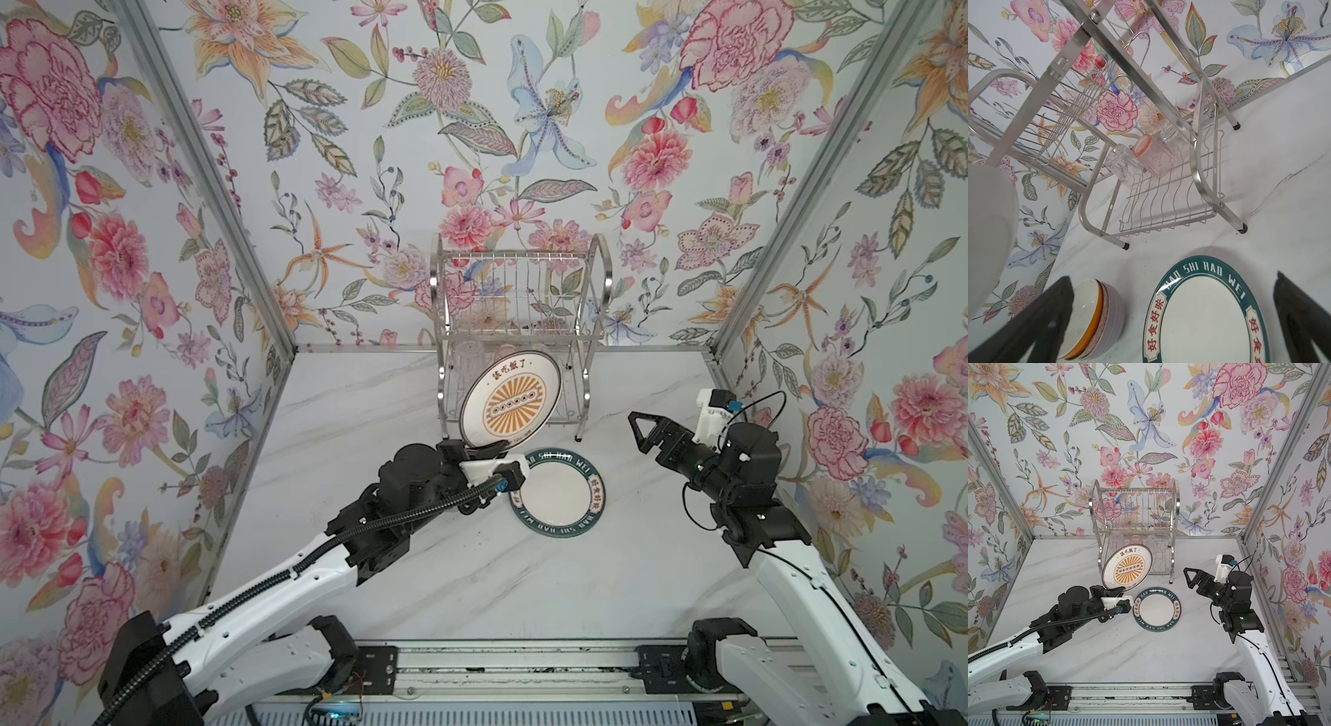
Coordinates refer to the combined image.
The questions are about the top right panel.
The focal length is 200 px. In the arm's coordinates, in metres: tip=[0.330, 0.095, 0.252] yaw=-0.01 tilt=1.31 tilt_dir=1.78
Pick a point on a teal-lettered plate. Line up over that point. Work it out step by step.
Teal-lettered plate: at (1202, 313)
Where the gripper would land: (1305, 339)
Offset right in the image ≈ -0.125 m
Offset up in the image ≈ 0.038 m
Image right, in the arm's axes = (cos(yaw), sin(yaw)) = (cos(-0.01), sin(-0.01)) = (1.000, -0.010)
Image up, in the arm's axes = (-sin(yaw), cos(yaw)) = (0.010, 1.000)
Move = offset right × image right + offset up × image up = -0.125 × (1.000, -0.010) + 0.038 × (0.010, 1.000) = (-0.125, 0.039) m
New position = tip + move = (0.330, 0.095) + (-0.125, 0.039) = (0.205, 0.134) m
Length of the move = √((-0.125)² + 0.039²) = 0.131 m
Already lined up (within 0.02 m)? 0.131 ≥ 0.02, so no
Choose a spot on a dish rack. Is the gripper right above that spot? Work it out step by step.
Dish rack: at (1194, 175)
Where the gripper would land: (1305, 339)
Offset right in the image ≈ -0.037 m
Offset up in the image ≈ 0.157 m
Image right, in the arm's axes = (cos(yaw), sin(yaw)) = (cos(-0.01), sin(-0.01)) = (1.000, -0.010)
Image up, in the arm's axes = (-sin(yaw), cos(yaw)) = (0.010, 1.000)
Move = offset right × image right + offset up × image up = -0.037 × (1.000, -0.010) + 0.157 × (0.010, 1.000) = (-0.035, 0.157) m
New position = tip + move = (0.330, 0.095) + (-0.035, 0.157) = (0.295, 0.252) m
Length of the move = √((-0.035)² + 0.157²) = 0.161 m
Lined up (within 0.02 m)? 0.161 ≥ 0.02, so no
